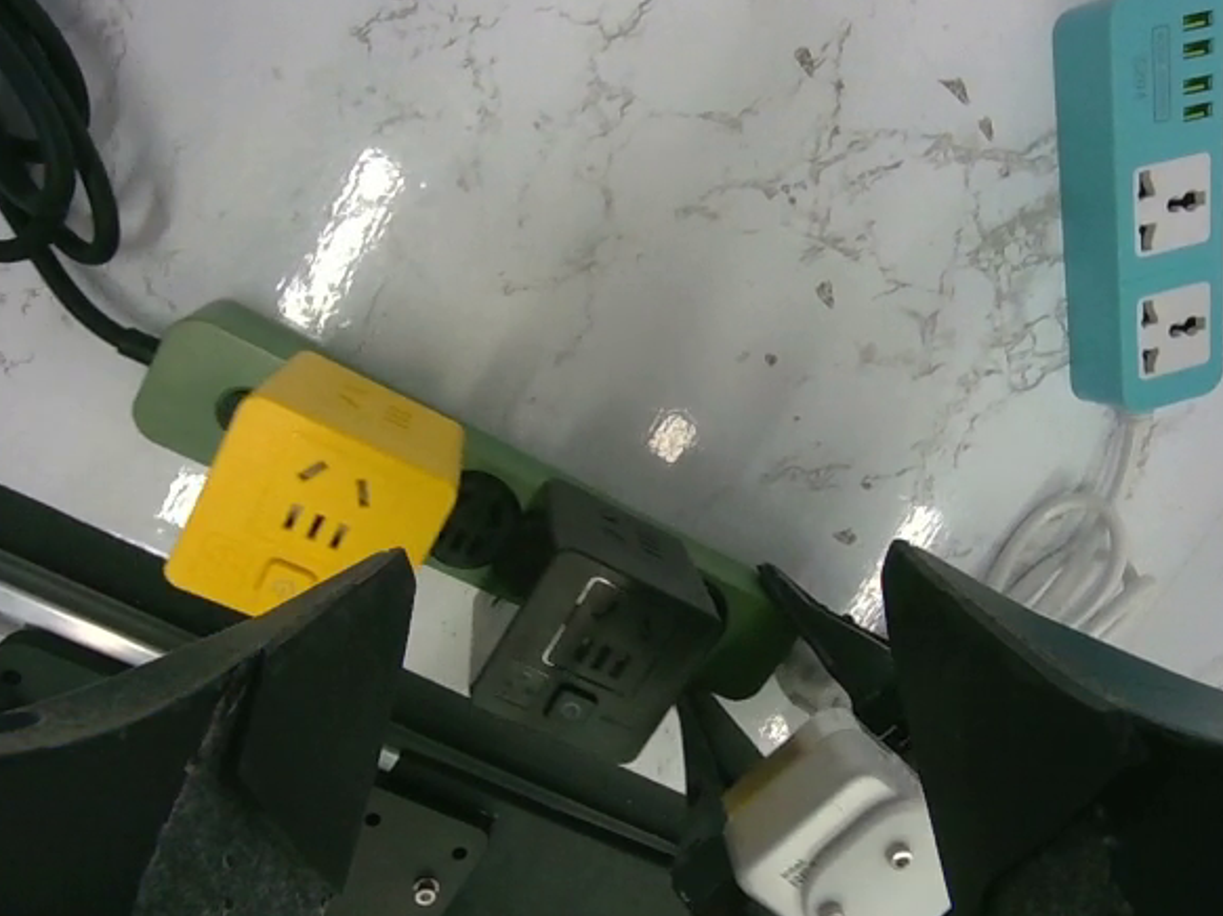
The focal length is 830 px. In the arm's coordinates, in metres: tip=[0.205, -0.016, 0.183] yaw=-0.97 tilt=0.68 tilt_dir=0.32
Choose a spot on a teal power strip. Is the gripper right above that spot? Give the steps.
Teal power strip: at (1137, 55)
Where the gripper would land: (548, 414)
Error right in the picture: about 0.212 m
Error up in the picture: about 0.130 m
Picture right, in the arm's axes = (cos(yaw), sin(yaw)) = (cos(-0.97), sin(-0.97)) = (0.565, -0.825)
Picture up, in the arm's axes = (-sin(yaw), cos(yaw)) = (0.825, 0.565)
Move = error right * picture right + error up * picture up = 0.212 * (0.565, -0.825) + 0.130 * (0.825, 0.565) = (0.227, -0.101) m
Goal = tip + move = (0.205, -0.016) + (0.227, -0.101) = (0.432, -0.117) m
Length of the move = sqrt(0.227^2 + (-0.101)^2) = 0.248 m
Lined up (within 0.02 m)? 0.248 >= 0.02, so no
